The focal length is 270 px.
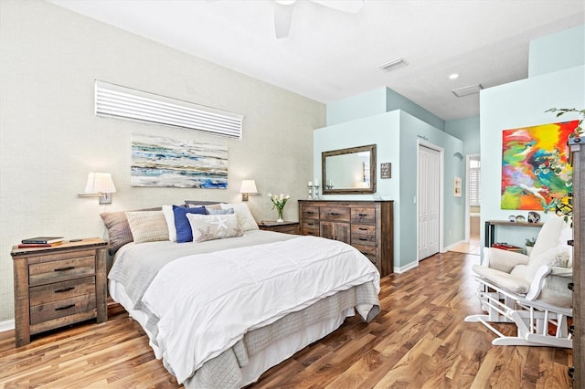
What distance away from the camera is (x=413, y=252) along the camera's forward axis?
4.56 m

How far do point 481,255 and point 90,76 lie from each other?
5260 mm

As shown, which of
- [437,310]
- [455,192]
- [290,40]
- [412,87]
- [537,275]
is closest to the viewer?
[537,275]

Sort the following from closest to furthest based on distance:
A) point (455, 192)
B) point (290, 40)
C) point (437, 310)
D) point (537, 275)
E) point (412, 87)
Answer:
point (537, 275) → point (437, 310) → point (290, 40) → point (412, 87) → point (455, 192)

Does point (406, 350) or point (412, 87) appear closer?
point (406, 350)

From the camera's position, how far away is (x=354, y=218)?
4.24m

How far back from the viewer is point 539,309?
2033 millimetres

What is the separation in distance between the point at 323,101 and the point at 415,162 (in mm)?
2174

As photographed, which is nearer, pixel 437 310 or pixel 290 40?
pixel 437 310

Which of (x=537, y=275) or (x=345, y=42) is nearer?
(x=537, y=275)

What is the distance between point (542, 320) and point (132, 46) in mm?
4870

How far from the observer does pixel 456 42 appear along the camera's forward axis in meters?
3.34

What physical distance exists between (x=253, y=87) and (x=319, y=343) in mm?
3741

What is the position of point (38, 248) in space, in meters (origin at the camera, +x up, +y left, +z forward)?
(-0.46, 2.13, 2.27)

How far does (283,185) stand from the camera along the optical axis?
4.78 metres

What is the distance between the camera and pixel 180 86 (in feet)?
11.6

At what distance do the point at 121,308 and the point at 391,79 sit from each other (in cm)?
491

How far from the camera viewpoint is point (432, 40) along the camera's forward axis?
10.8 ft

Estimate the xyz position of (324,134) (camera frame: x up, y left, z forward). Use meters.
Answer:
(1.15, -0.60, 5.18)

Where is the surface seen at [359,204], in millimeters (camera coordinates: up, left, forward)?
(-148, -1035, 4164)

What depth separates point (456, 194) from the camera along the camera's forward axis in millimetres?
6168

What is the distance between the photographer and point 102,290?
2.55m

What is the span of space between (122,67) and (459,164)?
21.7 ft
